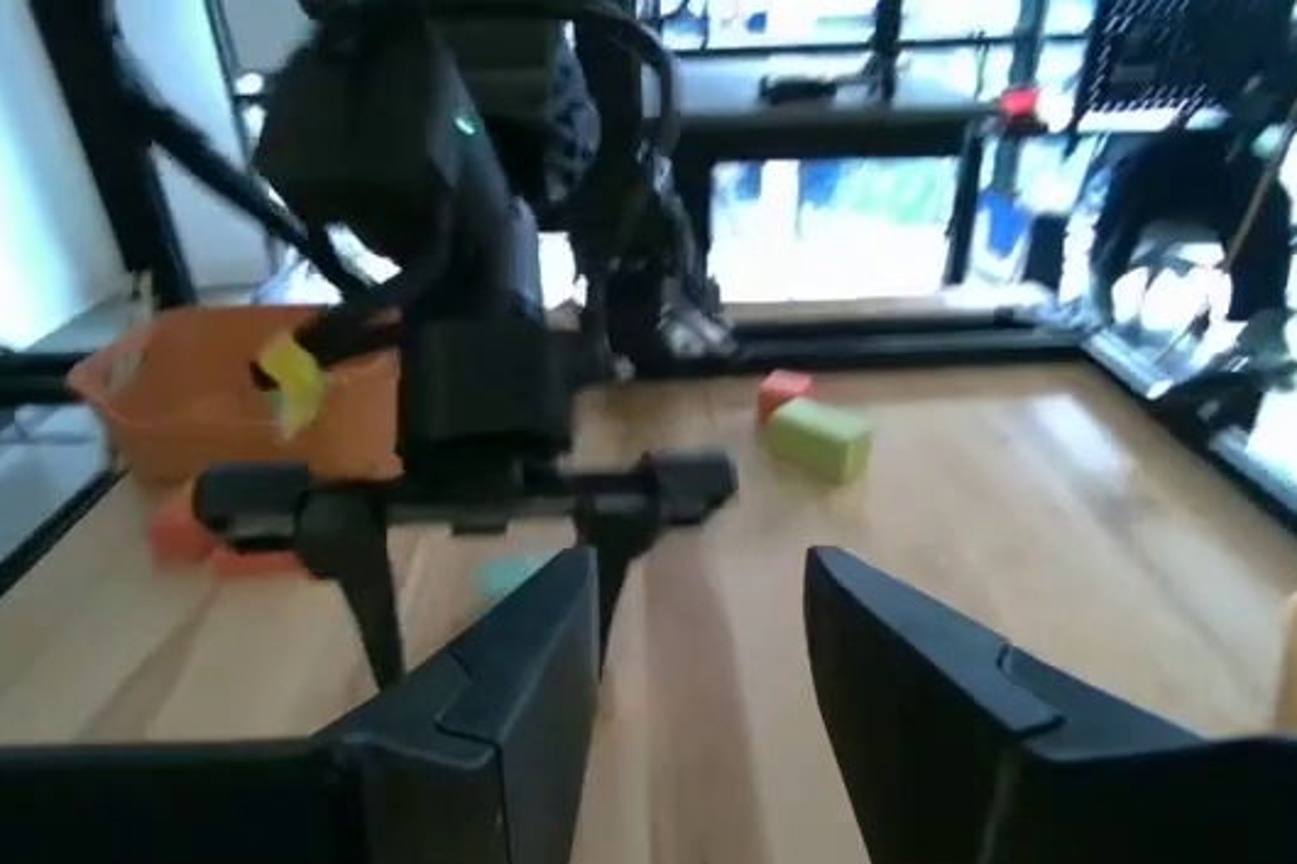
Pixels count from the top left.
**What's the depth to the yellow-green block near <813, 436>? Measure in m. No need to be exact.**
0.51 m

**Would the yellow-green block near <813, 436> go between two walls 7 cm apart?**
Yes

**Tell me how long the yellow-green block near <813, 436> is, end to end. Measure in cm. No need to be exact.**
7 cm

